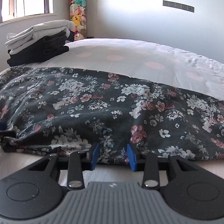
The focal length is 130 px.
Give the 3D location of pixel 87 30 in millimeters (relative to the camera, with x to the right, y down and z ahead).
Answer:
(-420, -1418, 1855)

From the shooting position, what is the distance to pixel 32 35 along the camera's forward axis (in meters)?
0.388

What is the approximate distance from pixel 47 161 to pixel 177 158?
9.1 cm

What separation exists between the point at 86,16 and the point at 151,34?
114.0cm

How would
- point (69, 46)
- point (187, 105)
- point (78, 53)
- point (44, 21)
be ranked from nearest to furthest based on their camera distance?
1. point (187, 105)
2. point (78, 53)
3. point (69, 46)
4. point (44, 21)

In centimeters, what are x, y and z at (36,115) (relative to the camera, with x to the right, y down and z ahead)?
(-13.1, 0.4, 19.4)

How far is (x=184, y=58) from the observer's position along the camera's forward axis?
0.569 metres

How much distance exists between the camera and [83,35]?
1.844 metres

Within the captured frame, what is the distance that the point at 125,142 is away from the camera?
0.514ft

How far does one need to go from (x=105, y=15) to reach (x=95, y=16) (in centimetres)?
20.1

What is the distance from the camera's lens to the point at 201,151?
5.36 inches

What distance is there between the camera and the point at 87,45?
2.422ft

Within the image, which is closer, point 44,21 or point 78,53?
point 78,53

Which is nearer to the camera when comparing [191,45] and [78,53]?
[78,53]

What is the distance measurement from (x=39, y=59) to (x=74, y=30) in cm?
167.5

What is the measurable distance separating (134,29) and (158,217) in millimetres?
2007

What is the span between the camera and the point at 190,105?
0.220 metres

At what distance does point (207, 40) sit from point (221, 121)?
1.767 m

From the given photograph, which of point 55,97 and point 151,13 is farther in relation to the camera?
point 151,13

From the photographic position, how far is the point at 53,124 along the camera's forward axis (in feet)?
0.536

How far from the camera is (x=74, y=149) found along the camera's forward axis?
14.6 centimetres

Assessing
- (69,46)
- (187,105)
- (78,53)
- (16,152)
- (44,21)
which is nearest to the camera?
(16,152)

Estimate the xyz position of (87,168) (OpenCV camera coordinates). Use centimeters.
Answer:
(-1.7, 4.0, 8.4)
